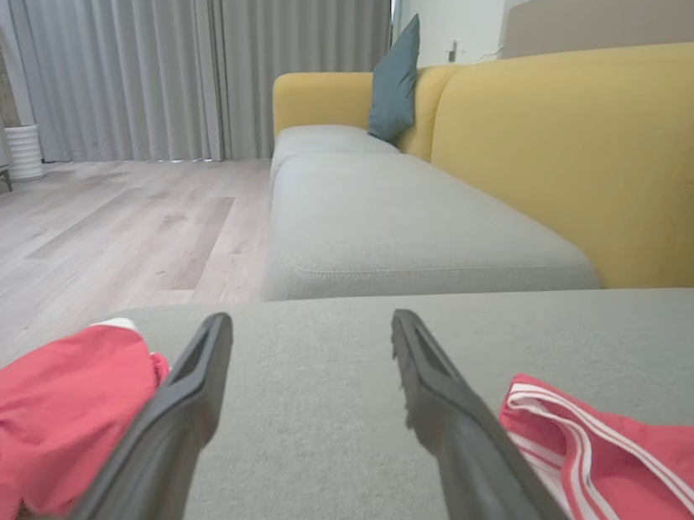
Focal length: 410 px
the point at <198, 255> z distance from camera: 1.56 m
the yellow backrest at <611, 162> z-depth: 0.76 m
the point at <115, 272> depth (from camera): 1.40 m
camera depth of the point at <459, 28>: 2.20 m
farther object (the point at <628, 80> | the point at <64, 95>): the point at <64, 95>
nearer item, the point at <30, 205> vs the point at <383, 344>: the point at <383, 344>
